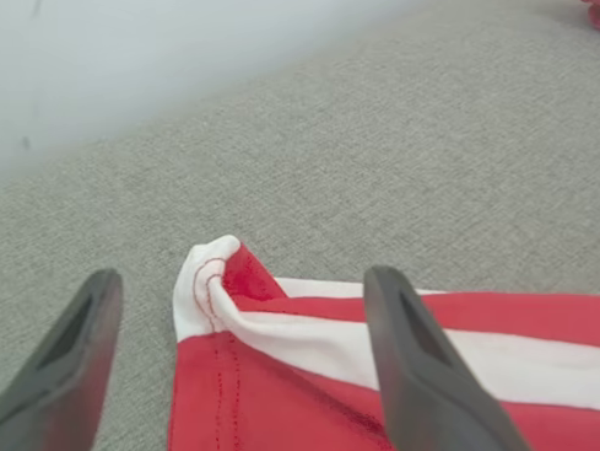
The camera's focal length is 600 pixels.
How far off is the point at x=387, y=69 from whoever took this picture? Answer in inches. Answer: 13.2
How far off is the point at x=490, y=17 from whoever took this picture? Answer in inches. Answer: 15.6
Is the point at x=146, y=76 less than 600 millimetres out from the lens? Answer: yes
